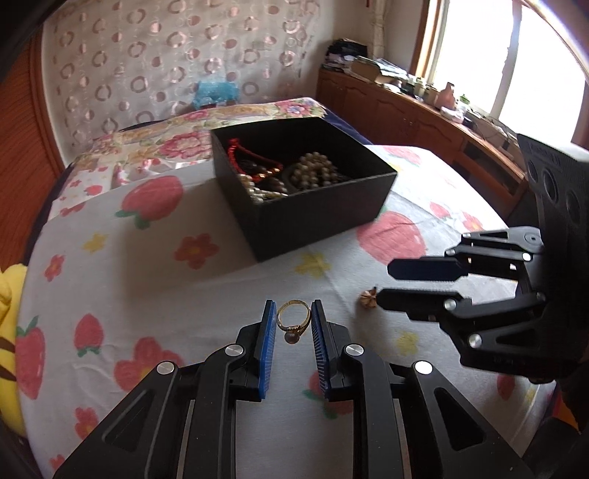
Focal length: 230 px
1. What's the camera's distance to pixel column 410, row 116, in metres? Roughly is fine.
Pixel column 410, row 116 sits about 1.12m away.
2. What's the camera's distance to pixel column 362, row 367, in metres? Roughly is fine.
Pixel column 362, row 367 sits about 0.07m away.
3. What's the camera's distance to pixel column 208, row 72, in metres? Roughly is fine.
Pixel column 208, row 72 sits about 1.31m away.
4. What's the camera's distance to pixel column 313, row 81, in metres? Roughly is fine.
Pixel column 313, row 81 sits about 1.72m away.
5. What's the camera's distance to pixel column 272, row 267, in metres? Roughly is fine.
Pixel column 272, row 267 sits about 0.17m away.
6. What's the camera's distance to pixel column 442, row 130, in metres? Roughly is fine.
Pixel column 442, row 130 sits about 0.96m away.
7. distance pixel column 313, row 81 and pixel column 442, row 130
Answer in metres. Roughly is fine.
About 1.36m.
